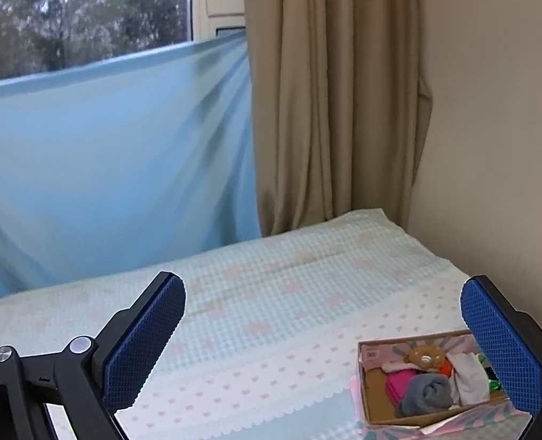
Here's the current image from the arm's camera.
The depth offset of the surface at [348, 139] relative to the surface at [461, 373] is 51 centimeters.
The depth offset of the surface at [138, 199] relative to the curtain at pixel [325, 43] is 16 centimeters.
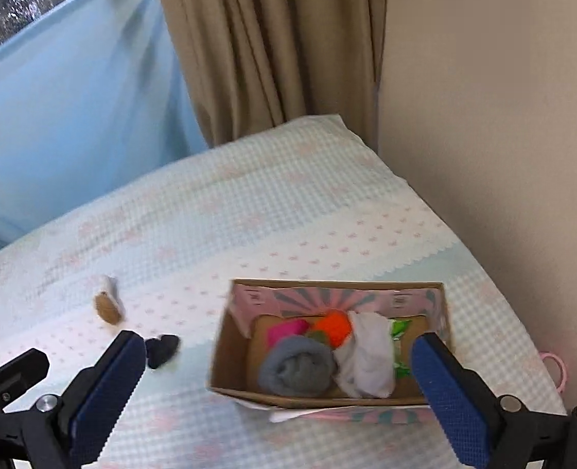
The depth offset of the black sock at pixel [163, 349] relative to the white cloth at pixel [370, 360] is 10 centimeters.
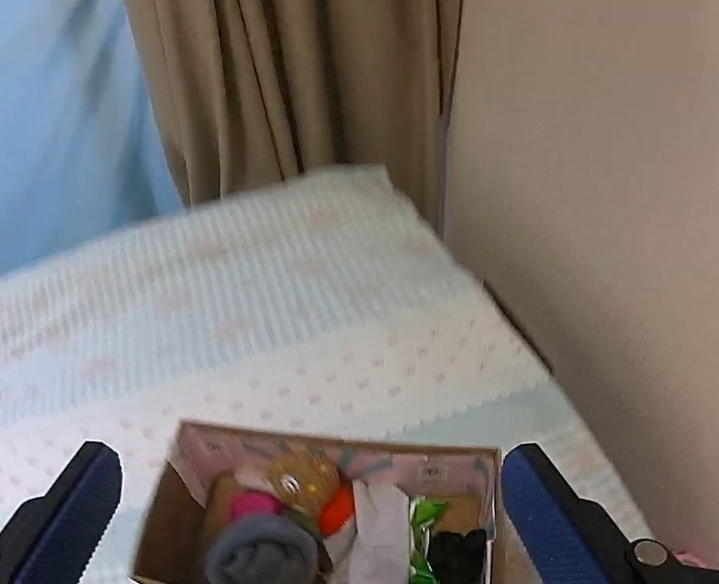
The depth offset of the surface at [451, 119] relative to the open cardboard box at pixel [167, 546] is 56 centimeters.
